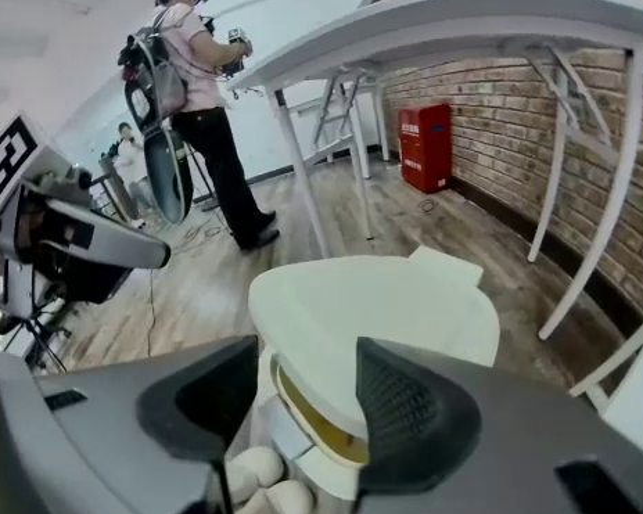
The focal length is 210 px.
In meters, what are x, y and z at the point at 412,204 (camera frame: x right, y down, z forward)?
(0.553, -0.312, 1.182)

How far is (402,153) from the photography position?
4.432 ft

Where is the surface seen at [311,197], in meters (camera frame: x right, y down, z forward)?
(-0.030, -0.174, 0.588)

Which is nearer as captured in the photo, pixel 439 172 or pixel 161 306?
pixel 161 306

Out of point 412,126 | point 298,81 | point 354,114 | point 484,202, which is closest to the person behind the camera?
point 298,81

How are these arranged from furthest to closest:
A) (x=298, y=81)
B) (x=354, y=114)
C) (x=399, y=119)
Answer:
(x=354, y=114) → (x=399, y=119) → (x=298, y=81)

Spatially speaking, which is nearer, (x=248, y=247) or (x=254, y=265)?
(x=254, y=265)

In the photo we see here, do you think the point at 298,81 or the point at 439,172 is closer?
the point at 298,81

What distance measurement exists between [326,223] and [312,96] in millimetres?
1757

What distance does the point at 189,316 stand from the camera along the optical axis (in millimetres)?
903

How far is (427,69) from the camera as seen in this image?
910 mm

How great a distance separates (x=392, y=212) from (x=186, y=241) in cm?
169.6

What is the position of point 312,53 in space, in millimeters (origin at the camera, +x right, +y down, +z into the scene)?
(-12, -367, 275)

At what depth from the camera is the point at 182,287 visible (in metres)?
1.106

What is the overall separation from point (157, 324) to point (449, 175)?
75.31 inches

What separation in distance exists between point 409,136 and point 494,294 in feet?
3.471

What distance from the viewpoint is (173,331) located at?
2.758ft

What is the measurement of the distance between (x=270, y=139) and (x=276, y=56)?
230.8 cm

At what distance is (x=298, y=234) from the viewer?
1246 mm

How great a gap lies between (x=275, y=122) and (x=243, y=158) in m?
0.606

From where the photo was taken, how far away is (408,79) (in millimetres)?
1151

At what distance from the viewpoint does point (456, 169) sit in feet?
3.566

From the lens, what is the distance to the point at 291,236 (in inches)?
49.23
